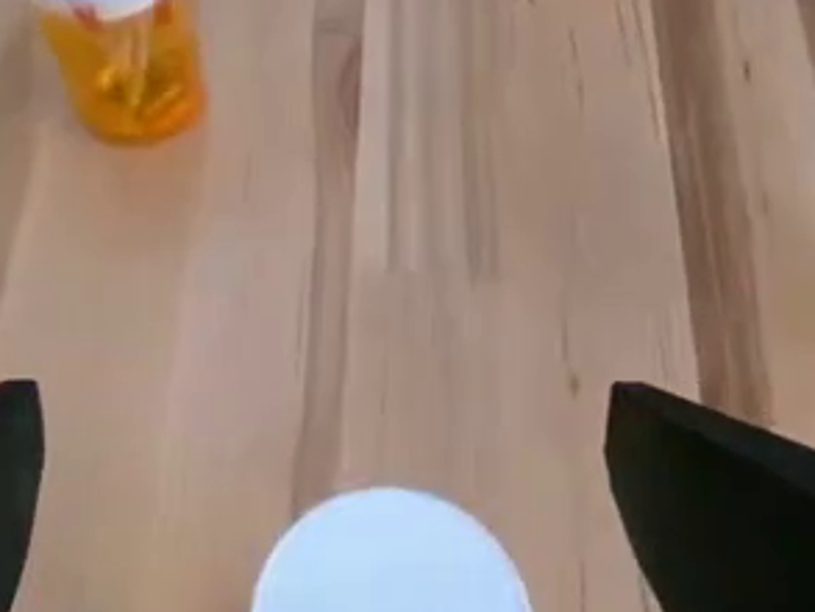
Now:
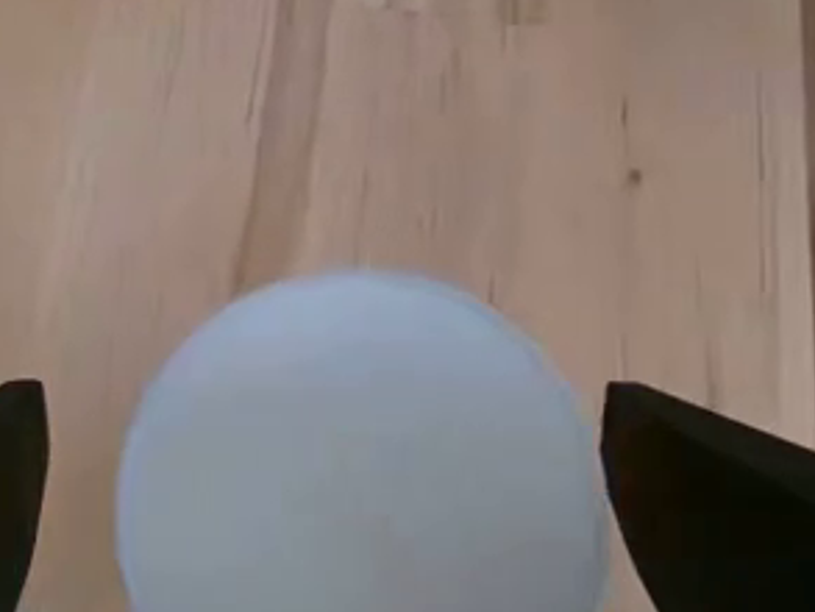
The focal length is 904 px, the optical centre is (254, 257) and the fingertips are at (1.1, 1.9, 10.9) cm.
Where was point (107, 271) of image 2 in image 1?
[205, 467]
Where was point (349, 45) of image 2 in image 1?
[364, 301]
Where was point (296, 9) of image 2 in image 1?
[325, 276]
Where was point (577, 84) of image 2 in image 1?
[529, 322]
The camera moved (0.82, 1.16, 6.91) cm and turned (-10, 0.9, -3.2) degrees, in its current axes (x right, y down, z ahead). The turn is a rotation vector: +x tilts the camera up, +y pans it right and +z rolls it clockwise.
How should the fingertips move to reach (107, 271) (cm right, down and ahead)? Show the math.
Same point in image 1: (205, 467)
Lens distortion: small
Without the rotation = (205, 467) rotated by (10, -0.9, 3.2) degrees = (185, 302)
Disparity in x = 185 − 107 = 78 px
Pixels from centre = 185 − 254 = -69 px
Depth = (focal length × move right − pixels from centre × move ahead) / disparity = (904 × 0.82 − (-69) × 6.91) / 78 = (741.28 − (-476.79)) / 78 = 1218.07 / 78 = 15.6 cm
Right of the camera = (x − centre x) × depth / focal length = (107 − 254) × 15.6 / 904 = -2.5 cm
Down from the camera = (y − centre y) × depth / focal length = (271 − 257) × 15.6 / 904 = 0.2 cm
Offset = (right, down, depth) − fingertips = (-2.5, 0.2, 15.6) − (1.1, 1.9, 10.9) = (-3.6, -1.7, 4.7) cm
Is that point where the fingertips would close? no
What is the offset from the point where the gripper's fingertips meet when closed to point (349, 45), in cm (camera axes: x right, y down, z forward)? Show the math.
Same point in image 1: (364, 301)
Lens distortion: small
Without the rotation = (364, 301) rotated by (10, -0.9, 3.2) degrees = (352, 148)
Disparity in y = 148 − 45 = 103 px
Pixels from centre = 148 − 257 = -109 px
Depth = (focal length × move down − pixels from centre × move ahead) / disparity = (904 × 1.16 − (-109) × 6.91) / 103 = (1048.64 − (-753.19)) / 103 = 1801.83 / 103 = 17.5 cm
Right of the camera = (x − centre x) × depth / focal length = (349 − 254) × 17.5 / 904 = 1.8 cm
Down from the camera = (y − centre y) × depth / focal length = (45 − 257) × 17.5 / 904 = -4.1 cm
Offset = (right, down, depth) − fingertips = (1.8, -4.1, 17.5) − (1.1, 1.9, 10.9) = (0.7, -6.0, 6.6) cm
Is that point where the fingertips would close? no
